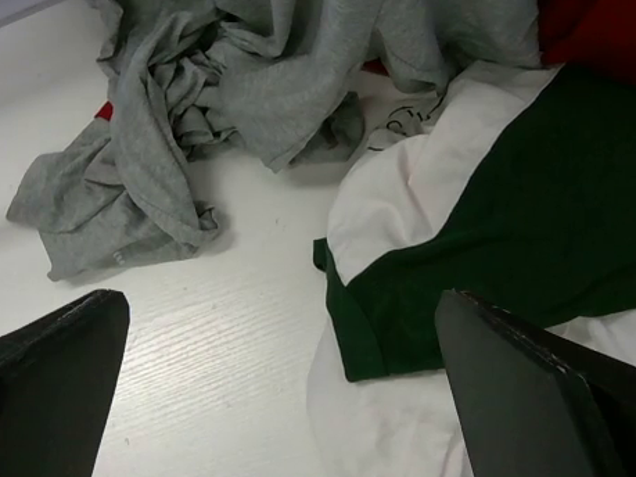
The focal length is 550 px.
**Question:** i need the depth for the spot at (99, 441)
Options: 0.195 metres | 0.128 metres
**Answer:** 0.128 metres

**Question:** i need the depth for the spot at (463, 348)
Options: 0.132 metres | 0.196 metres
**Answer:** 0.132 metres

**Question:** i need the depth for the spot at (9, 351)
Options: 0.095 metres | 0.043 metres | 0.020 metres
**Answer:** 0.095 metres

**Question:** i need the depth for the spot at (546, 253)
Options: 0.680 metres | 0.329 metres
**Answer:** 0.329 metres

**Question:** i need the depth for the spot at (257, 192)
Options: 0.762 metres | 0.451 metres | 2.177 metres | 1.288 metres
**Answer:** 0.451 metres

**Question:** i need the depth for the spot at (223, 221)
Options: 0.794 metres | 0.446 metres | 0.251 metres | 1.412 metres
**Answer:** 0.446 metres

